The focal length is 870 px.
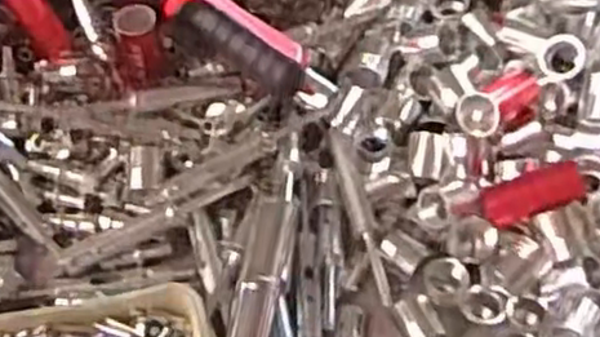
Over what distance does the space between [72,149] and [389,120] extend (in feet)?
0.768

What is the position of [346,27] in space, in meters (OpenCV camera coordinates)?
(0.036, -0.111, 0.714)

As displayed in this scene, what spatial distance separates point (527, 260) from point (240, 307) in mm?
187

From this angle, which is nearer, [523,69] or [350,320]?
[350,320]

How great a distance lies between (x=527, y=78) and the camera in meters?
0.645

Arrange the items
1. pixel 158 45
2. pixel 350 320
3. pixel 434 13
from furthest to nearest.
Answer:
pixel 434 13 → pixel 158 45 → pixel 350 320

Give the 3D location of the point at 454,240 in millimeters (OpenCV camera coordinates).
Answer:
(105, 50, 611)

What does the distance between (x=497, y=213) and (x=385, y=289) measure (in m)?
0.091

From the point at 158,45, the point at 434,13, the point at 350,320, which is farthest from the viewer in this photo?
the point at 434,13

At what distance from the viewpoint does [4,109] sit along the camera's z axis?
0.624 metres

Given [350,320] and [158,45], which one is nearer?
[350,320]

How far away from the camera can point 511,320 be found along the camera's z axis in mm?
585

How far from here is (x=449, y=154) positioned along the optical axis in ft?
2.074

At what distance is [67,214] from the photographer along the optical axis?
0.624m

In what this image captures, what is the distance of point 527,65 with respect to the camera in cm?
67.1

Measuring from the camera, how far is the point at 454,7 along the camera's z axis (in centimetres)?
72.1

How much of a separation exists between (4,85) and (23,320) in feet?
0.637

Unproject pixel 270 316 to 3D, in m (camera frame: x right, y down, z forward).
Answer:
(-0.019, 0.094, 0.551)

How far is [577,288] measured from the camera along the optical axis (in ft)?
1.909

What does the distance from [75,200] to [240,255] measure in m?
0.135

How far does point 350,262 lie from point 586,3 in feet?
0.823

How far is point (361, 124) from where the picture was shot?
0.655m

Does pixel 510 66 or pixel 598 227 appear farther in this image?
pixel 510 66
